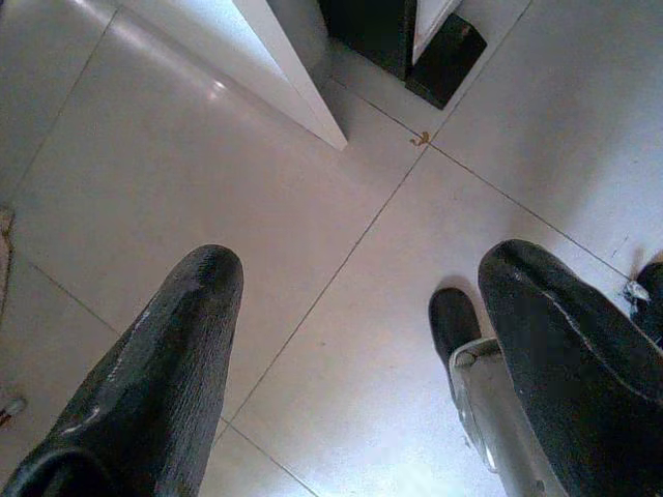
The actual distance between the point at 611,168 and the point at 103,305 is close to 0.855 m.
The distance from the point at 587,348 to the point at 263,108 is 0.678 m.
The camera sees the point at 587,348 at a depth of 0.065 m.
